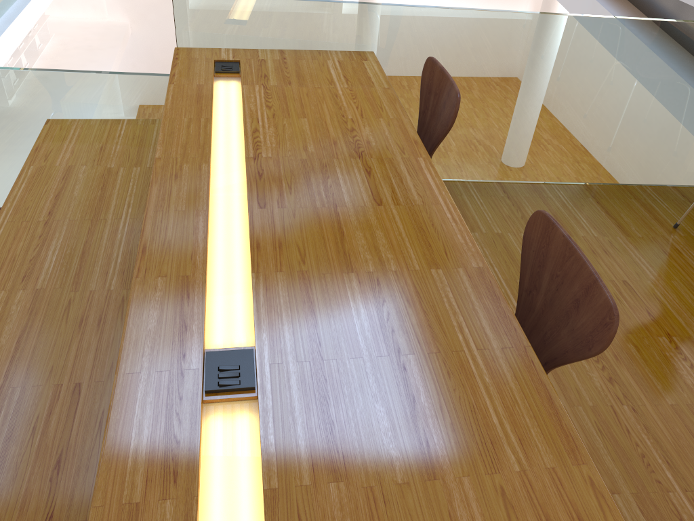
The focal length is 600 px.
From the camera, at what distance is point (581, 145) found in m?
2.75

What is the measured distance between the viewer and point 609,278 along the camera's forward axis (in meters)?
2.33

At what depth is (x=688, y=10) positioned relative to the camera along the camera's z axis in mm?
4074

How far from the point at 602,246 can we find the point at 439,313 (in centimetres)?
157

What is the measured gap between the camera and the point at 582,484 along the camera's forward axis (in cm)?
92

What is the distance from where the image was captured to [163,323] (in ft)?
3.68

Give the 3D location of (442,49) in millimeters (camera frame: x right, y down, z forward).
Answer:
(387, -851, 2424)

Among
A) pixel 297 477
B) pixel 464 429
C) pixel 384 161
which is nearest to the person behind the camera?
pixel 297 477

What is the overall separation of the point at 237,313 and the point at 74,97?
5.58ft

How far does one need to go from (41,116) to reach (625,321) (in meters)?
2.41

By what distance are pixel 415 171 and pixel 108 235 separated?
945 millimetres

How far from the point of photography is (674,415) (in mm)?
1816

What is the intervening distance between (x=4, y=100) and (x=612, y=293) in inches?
98.3

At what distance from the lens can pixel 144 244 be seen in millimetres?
1303

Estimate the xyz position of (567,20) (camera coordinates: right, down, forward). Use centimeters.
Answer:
(88, -95, 239)

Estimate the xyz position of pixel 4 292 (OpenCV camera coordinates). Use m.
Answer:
(-0.91, 0.08, 1.60)

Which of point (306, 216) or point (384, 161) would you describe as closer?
point (306, 216)

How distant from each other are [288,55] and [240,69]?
0.77 feet

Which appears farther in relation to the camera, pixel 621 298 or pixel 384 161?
pixel 621 298

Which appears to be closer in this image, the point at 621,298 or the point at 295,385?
the point at 295,385

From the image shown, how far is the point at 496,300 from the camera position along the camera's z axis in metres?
1.24

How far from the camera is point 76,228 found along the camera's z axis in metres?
1.84

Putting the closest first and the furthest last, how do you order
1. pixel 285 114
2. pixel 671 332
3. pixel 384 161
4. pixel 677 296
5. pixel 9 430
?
pixel 9 430
pixel 384 161
pixel 285 114
pixel 671 332
pixel 677 296
